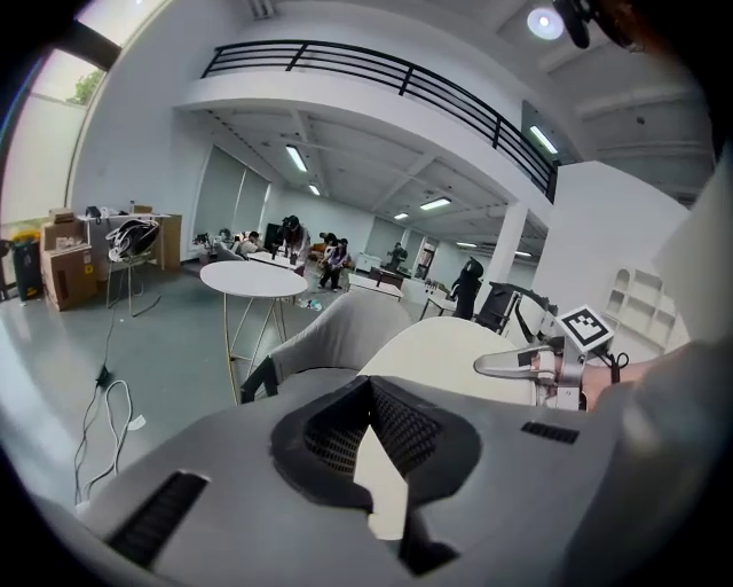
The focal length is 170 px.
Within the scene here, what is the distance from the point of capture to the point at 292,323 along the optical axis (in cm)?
165.4

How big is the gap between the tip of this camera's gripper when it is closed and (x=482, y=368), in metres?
0.18

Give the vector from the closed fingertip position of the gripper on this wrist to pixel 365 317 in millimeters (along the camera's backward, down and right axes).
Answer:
(-439, 24, -7)

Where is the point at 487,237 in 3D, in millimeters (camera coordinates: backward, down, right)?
(-4646, -1723, 3813)

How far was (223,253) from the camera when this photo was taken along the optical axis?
288.1 cm

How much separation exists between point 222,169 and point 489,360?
4.96 m

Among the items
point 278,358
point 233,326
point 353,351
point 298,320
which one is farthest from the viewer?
point 298,320

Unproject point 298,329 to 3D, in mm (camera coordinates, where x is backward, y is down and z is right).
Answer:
(-1588, 356, -650)

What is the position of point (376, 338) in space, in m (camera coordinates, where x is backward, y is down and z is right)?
(-0.550, 0.150, 0.034)

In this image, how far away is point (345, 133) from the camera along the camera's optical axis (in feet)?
7.11

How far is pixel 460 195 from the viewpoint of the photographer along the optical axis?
3.09 metres

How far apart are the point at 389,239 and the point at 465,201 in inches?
98.02

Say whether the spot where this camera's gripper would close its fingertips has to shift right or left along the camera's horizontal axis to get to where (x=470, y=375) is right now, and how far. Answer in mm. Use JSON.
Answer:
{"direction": "right", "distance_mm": 139}

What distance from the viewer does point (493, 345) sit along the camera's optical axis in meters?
0.23

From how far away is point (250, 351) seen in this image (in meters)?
1.09

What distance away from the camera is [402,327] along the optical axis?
539mm

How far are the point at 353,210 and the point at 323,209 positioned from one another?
916mm

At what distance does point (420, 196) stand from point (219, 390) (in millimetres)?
4902

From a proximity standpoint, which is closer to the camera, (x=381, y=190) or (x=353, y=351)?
(x=353, y=351)

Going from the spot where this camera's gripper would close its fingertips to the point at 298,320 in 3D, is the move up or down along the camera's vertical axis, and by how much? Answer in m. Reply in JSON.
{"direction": "down", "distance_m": 0.240}

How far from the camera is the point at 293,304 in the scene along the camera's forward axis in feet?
6.80

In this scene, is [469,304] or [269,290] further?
[469,304]

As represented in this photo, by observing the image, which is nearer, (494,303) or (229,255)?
(494,303)

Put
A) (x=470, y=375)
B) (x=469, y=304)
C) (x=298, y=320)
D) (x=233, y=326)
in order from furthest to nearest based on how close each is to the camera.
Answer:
(x=298, y=320) → (x=469, y=304) → (x=233, y=326) → (x=470, y=375)

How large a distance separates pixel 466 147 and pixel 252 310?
3125mm

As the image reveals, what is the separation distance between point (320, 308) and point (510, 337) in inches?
88.29

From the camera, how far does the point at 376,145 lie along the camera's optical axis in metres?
2.31
